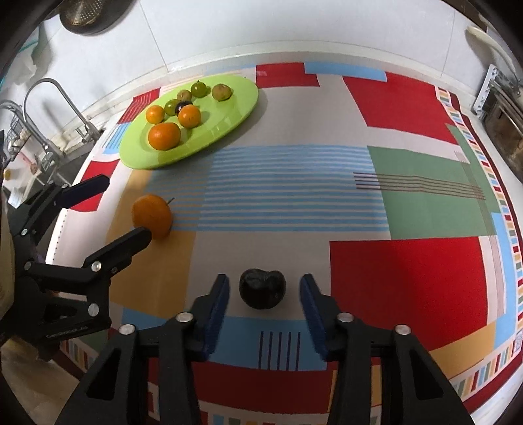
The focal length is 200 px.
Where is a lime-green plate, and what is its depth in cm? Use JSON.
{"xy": [220, 117], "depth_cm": 23.0}
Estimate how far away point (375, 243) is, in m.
0.144
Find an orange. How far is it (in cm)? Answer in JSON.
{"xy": [151, 213], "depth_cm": 14.6}
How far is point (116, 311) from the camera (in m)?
0.146
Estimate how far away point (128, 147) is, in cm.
22.6
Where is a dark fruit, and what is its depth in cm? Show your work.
Pixel: (262, 289)
Edges: (239, 287), (285, 291)
Size in the image = sqrt((285 - 239)^2 + (291 - 287)^2) = 46 px
Real size: about 2.9 cm
Depth = focal length * real size / size in the image = 200 * 2.9 / 46 = 12.6 cm
